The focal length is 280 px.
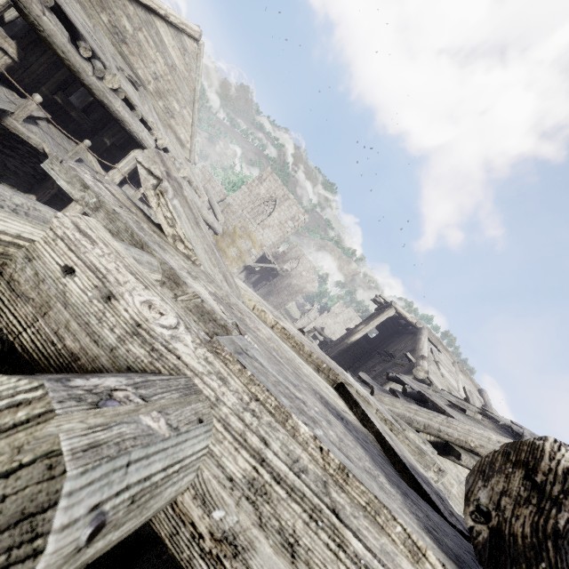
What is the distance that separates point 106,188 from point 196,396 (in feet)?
5.86

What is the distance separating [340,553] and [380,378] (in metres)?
14.9

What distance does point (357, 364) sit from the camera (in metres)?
20.4

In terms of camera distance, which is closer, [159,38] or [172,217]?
[172,217]

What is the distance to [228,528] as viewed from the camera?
63 centimetres

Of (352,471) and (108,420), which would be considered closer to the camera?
(108,420)

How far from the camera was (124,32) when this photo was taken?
9312 mm

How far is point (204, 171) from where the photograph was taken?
2836 cm

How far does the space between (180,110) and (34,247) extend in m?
14.2

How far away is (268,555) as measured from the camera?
2.02 ft

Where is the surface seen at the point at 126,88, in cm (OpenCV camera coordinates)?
(-482, -599, 870)

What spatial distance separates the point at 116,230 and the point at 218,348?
114 cm

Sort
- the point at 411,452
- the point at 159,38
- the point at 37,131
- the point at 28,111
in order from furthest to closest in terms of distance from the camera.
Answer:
the point at 159,38, the point at 37,131, the point at 28,111, the point at 411,452

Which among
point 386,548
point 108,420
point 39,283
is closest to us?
point 108,420

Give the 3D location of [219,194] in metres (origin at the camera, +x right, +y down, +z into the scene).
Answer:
(-6.44, -8.90, 28.05)

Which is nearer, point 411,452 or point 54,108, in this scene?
point 411,452

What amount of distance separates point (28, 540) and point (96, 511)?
7 centimetres

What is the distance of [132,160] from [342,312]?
4267cm

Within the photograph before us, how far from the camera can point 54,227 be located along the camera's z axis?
92 centimetres

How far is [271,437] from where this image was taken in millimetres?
775

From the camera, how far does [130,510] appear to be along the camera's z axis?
46 cm

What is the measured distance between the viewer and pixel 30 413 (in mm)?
378

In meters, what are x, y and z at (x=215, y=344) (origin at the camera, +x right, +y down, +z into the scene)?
(-0.22, 0.19, 0.92)
